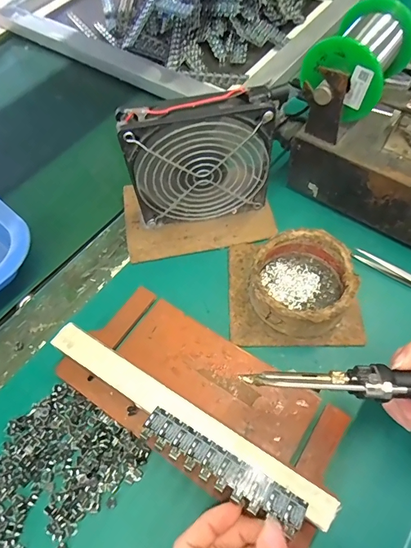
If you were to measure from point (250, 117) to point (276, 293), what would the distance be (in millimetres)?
144

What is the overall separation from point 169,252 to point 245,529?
23.0 cm

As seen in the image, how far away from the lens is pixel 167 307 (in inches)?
13.40

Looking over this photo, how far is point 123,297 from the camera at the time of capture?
35.0 centimetres

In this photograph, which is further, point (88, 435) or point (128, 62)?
point (128, 62)

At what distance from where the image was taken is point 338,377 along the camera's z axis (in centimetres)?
24.2

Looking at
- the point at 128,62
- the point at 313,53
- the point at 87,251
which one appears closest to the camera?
the point at 313,53

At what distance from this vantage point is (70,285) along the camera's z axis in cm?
36.7

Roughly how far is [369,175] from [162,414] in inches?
10.00

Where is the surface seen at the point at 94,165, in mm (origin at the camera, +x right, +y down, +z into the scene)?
(-123, -121, 434)

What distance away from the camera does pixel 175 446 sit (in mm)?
247

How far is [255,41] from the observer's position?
529 millimetres

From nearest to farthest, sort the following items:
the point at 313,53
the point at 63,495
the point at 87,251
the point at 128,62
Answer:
the point at 63,495
the point at 313,53
the point at 87,251
the point at 128,62

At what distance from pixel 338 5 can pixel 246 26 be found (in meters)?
0.168

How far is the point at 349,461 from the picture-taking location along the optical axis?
0.276 metres

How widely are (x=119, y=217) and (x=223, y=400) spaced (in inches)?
8.35

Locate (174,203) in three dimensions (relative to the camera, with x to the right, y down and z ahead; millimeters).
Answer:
(-28, -65, 361)

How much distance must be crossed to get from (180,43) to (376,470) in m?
0.543

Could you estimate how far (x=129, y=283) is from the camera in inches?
14.08

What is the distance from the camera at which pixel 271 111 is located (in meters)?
0.290

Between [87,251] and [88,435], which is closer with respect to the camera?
[88,435]

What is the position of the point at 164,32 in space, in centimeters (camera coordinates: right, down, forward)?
(-5.7, -33.6, 54.5)
